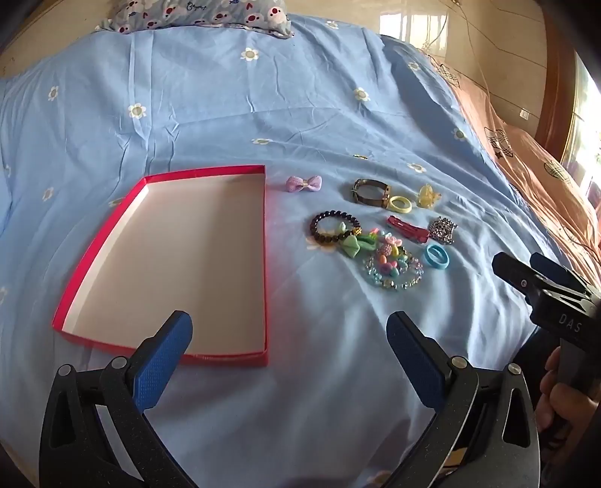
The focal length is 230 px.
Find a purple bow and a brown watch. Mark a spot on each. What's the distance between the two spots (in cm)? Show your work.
Purple bow: at (295, 183), depth: about 31.3 cm
Brown watch: at (376, 202), depth: about 30.6 cm
Gap across the image: about 11.7 cm
Depth gap = 31.3 - 30.6 = 0.7 cm
Total distance = sqrt(gap across the image^2 + depth gap^2) = sqrt(11.7^2 + 0.7^2) = 11.7 cm
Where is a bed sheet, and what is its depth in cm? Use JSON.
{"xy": [113, 110], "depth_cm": 36.0}
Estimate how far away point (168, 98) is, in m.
0.421
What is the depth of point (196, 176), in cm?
33.9
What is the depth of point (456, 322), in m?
0.163
